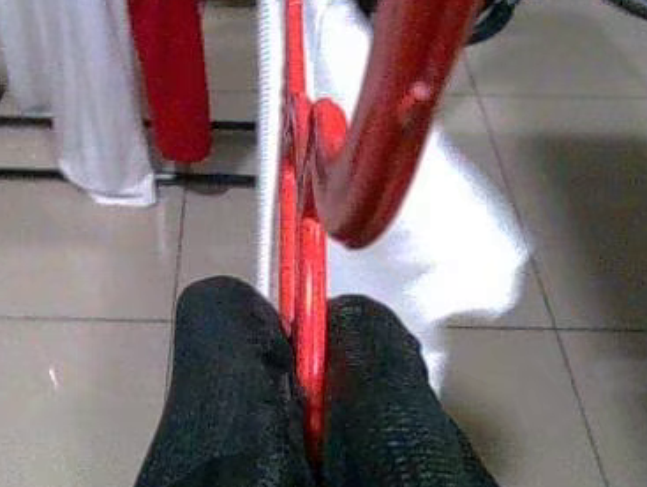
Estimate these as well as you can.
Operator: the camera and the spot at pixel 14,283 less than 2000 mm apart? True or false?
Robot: true
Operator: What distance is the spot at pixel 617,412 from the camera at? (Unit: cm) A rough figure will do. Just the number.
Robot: 93
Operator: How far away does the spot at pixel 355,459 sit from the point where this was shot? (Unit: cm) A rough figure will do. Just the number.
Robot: 7
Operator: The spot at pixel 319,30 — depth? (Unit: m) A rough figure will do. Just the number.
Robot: 0.14
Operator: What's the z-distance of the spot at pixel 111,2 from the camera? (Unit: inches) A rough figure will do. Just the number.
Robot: 34
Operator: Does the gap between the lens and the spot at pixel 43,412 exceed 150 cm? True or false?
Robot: false
